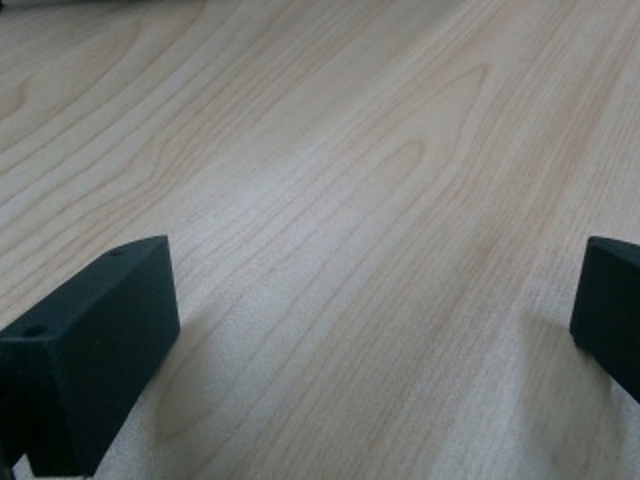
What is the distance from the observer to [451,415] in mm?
114

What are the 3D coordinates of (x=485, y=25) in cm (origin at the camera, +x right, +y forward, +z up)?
(8.9, 22.9, 11.5)

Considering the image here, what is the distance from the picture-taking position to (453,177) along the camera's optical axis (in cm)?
16.5

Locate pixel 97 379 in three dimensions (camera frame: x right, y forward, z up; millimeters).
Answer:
(-36, 70, -22)

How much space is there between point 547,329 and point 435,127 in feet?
0.310

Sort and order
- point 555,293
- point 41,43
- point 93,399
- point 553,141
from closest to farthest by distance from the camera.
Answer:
point 93,399
point 555,293
point 553,141
point 41,43

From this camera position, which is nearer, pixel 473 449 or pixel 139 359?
pixel 139 359

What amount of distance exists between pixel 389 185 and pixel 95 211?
109 mm

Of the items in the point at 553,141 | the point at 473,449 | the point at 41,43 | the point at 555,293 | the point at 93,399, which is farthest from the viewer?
the point at 41,43

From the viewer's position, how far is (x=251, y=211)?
15.9 centimetres

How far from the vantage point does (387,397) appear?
11.8 centimetres

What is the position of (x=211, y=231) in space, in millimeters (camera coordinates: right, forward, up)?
(-38, 154, 3)

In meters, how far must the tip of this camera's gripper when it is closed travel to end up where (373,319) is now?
0.025

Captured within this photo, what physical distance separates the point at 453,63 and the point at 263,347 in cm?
16.5

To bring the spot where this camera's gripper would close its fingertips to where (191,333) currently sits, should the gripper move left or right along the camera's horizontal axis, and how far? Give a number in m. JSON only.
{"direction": "left", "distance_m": 0.049}

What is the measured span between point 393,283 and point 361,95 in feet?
0.323

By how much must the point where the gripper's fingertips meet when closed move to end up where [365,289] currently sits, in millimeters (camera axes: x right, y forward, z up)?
(2, 25, -8)

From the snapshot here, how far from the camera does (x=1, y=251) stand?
0.152 metres

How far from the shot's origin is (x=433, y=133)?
0.180 m

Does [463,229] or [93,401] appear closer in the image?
[93,401]

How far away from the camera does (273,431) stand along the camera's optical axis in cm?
11.4

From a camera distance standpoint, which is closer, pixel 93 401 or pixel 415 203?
pixel 93 401

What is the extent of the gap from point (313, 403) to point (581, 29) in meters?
0.235

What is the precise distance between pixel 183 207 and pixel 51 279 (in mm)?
48

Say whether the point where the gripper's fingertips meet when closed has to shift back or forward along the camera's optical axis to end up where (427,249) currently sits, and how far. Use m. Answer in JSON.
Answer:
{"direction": "forward", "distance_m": 0.033}

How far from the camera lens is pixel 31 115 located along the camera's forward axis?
0.196 meters

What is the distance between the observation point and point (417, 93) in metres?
0.197
